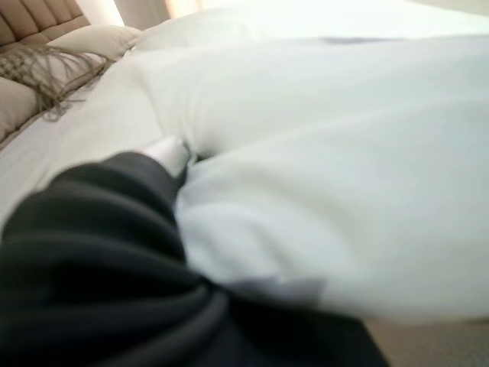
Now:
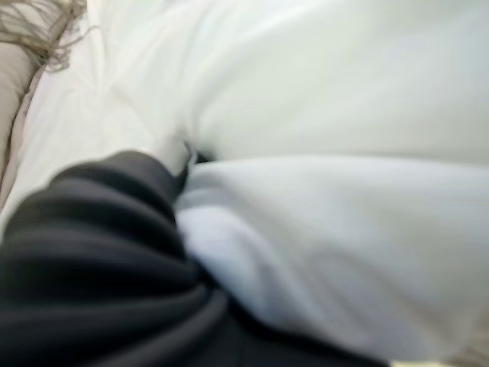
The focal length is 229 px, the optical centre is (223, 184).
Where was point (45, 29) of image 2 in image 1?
[63, 83]
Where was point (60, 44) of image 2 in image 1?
[68, 98]
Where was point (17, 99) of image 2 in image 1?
[4, 134]
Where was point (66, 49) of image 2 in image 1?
[69, 104]
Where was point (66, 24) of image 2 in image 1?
[87, 81]
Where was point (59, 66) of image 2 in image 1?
[54, 118]
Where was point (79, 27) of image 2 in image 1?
[93, 87]
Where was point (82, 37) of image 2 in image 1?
[84, 101]
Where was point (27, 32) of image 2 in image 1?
[45, 82]
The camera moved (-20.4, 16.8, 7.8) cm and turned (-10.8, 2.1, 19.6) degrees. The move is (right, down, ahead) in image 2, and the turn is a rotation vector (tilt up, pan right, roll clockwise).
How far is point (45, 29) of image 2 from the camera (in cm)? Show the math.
In image 1: (63, 83)
Lens distortion: small
Corrected for the turn = (63, 83) rotated by (10.8, -2.1, -19.6) degrees = (0, 94)
Parallax in y = 94 - 29 = 65 px
Pixels from centre = 94 - 184 = -90 px
Depth = (focal length · move down - pixels from centre · move ahead) / parallax = (229 · 16.8 - (-90) · 7.8) / 65 = (3847.2 - (-702)) / 65 = 4549.2 / 65 = 70.0 cm
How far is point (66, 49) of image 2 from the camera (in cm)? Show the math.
In image 1: (69, 104)
Lens distortion: small
Corrected for the turn = (69, 104) rotated by (10.8, -2.1, -19.6) degrees = (18, 115)
Parallax in y = 115 - 49 = 66 px
Pixels from centre = 115 - 184 = -69 px
Depth = (focal length · move down - pixels from centre · move ahead) / parallax = (229 · 16.8 - (-69) · 7.8) / 66 = (3847.2 - (-538.2)) / 66 = 4385.4 / 66 = 66.4 cm
